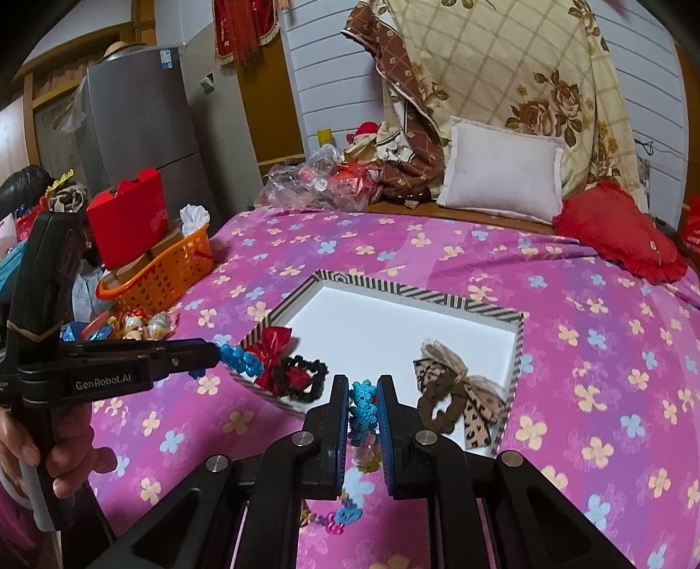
Could you estimate how much farther the spot at <302, 148> is from the camera than the spot at <370, 222>?
Answer: 53.5 cm
When you look at this picture and think about how far things are from the camera, which would you say is nearer, the spot at <334, 89> or the spot at <177, 298>?
Answer: The spot at <177, 298>
depth check: the orange basket at <173, 273> beyond the spot at <257, 201>?
Answer: Nope
Has the spot at <279, 200> got more than 120 cm of space between it and the camera?
Answer: Nope
What's the as-the-crow-flies distance from the orange basket at <173, 273> to the spot at <257, 201>?
Answer: 60.7 cm
